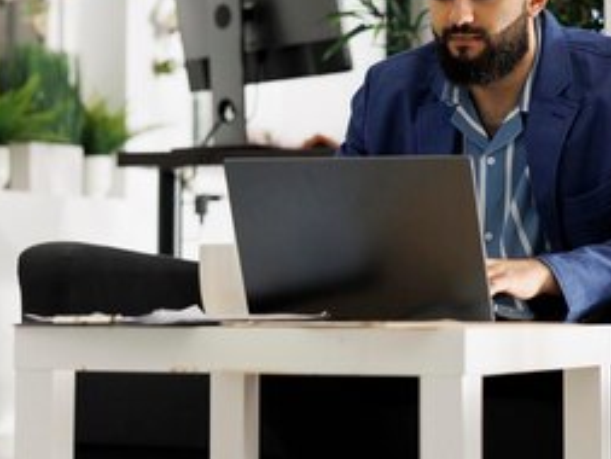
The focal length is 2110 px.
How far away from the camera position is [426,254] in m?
2.27

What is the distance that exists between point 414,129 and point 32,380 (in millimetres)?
852

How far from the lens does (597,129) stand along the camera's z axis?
2.93m

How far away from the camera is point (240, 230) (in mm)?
2334

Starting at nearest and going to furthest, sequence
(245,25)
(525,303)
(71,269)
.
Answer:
(525,303) → (71,269) → (245,25)

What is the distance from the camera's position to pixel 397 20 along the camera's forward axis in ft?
16.5

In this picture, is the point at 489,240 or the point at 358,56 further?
the point at 358,56

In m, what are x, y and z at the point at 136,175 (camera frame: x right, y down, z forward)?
(-0.53, -0.17, 6.67)

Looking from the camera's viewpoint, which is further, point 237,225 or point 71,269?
point 71,269

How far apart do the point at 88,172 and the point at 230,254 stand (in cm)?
406

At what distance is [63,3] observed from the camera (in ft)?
21.9

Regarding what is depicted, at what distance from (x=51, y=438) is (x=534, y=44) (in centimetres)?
100

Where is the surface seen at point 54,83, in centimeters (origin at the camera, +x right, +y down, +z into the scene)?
(-75, -43, 630)

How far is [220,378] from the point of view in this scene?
287 centimetres

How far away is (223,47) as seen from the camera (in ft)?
18.0

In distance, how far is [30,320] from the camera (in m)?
2.40

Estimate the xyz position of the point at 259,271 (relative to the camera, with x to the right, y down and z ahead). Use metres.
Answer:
(-0.05, 0.05, 2.36)

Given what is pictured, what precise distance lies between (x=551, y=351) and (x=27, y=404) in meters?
0.58

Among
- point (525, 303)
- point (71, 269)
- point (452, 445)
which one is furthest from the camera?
point (71, 269)

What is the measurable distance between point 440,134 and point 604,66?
251 millimetres

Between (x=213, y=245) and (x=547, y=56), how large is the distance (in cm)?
78

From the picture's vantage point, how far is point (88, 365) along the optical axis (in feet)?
7.64
